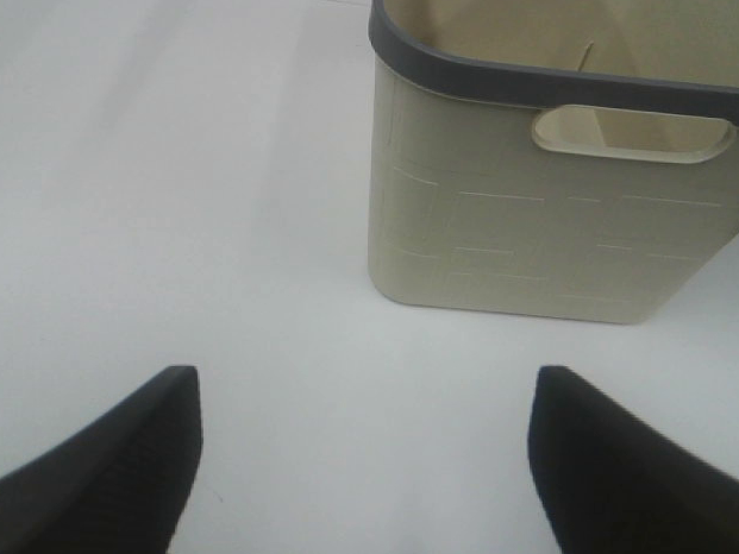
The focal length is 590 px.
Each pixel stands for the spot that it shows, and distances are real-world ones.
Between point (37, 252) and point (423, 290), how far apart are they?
0.923 ft

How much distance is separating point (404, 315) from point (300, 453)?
120 mm

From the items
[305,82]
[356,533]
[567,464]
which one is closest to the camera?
[567,464]

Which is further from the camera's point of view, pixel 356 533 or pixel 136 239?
pixel 136 239

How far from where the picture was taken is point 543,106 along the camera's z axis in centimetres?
24.7

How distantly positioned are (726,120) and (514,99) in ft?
0.31

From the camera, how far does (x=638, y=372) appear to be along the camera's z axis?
41.1cm

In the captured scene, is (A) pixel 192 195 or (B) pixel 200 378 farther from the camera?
(A) pixel 192 195

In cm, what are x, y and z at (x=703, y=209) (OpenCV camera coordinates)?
(17.1, -3.5, 30.8)

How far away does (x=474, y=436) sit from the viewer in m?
0.38

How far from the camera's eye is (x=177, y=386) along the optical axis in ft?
0.35

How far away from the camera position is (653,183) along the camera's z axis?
0.29 m

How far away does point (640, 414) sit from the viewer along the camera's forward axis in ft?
1.29

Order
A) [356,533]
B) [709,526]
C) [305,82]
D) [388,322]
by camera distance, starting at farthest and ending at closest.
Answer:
[305,82] → [388,322] → [356,533] → [709,526]

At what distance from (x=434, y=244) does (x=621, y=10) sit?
27.4 cm

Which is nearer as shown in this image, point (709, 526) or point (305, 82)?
point (709, 526)

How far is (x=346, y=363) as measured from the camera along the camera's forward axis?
0.40 meters

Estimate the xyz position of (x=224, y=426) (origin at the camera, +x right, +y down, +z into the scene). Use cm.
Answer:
(-8.9, 9.2, 37.1)

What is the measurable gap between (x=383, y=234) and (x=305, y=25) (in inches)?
14.42

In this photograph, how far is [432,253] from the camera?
0.37 meters

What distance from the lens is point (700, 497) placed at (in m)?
0.07

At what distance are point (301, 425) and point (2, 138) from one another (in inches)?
14.24

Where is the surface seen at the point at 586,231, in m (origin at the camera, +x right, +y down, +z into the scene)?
(0.120, -0.026, 0.332)
